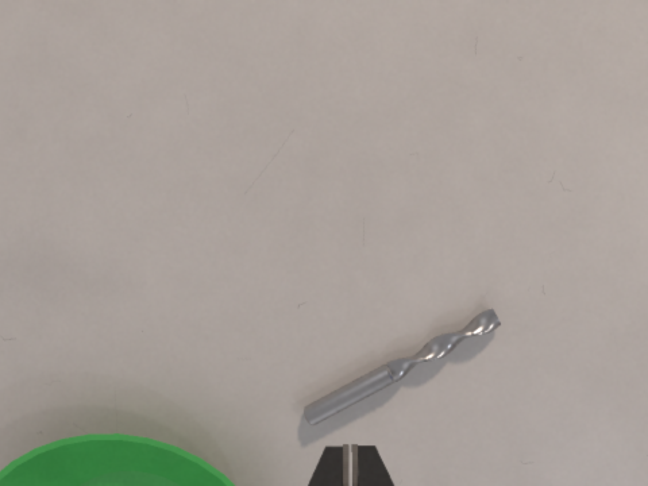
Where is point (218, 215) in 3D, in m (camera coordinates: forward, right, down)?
(0.245, -0.047, -0.012)

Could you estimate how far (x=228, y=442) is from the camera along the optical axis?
26.9 cm

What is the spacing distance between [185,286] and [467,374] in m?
0.139

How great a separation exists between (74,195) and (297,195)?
0.097 meters

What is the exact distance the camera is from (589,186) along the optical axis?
237mm

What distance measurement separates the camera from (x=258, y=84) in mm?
233

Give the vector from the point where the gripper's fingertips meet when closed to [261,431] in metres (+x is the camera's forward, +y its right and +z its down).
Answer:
(0.130, -0.037, 0.037)

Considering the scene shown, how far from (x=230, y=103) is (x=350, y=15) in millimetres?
62

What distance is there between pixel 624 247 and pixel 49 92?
26.1cm

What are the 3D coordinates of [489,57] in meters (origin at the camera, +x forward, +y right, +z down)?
(0.227, 0.070, -0.079)

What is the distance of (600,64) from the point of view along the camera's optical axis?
226 millimetres

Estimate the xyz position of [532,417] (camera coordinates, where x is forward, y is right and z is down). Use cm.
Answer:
(26.1, 10.2, 8.6)

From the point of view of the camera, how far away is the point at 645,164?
0.234 metres

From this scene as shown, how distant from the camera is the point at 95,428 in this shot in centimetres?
26.9

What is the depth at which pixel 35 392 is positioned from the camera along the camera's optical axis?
0.266m

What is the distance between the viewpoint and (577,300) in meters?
0.248

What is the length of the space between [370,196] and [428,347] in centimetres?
7.5

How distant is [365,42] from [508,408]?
18.3cm

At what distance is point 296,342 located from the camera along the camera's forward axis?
0.842 feet
